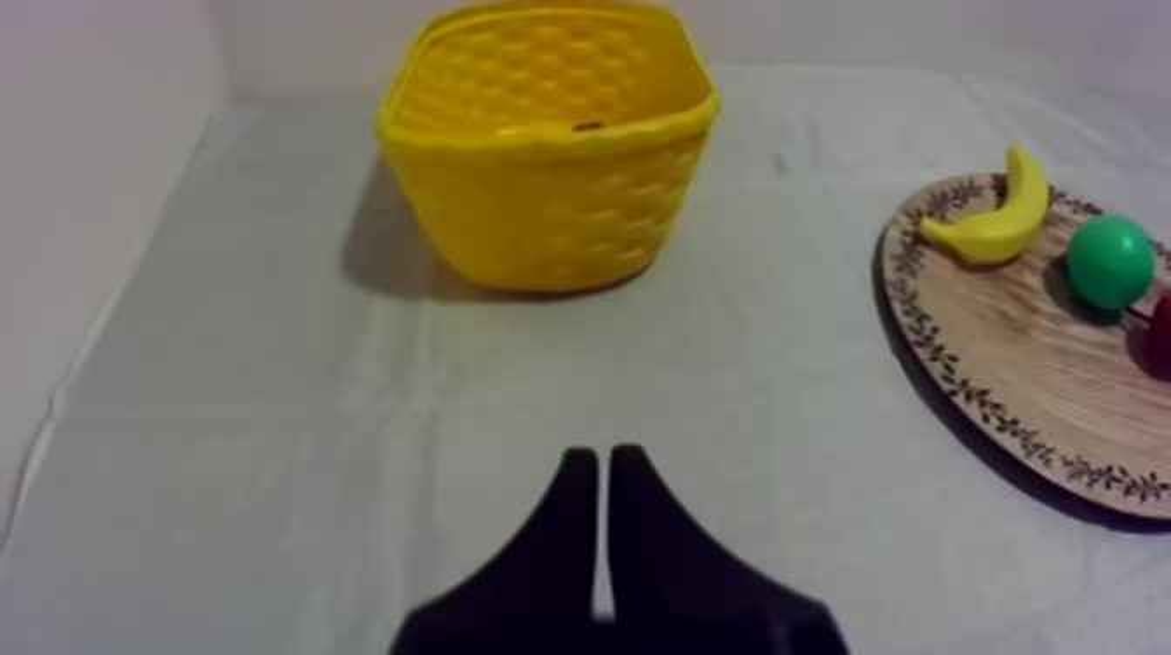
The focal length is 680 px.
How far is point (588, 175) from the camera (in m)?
0.335
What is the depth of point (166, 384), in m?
0.367
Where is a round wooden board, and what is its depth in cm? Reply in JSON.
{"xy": [1027, 357], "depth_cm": 35.3}
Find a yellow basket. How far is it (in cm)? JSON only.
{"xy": [551, 105], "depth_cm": 53.7}
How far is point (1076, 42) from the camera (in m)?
0.607
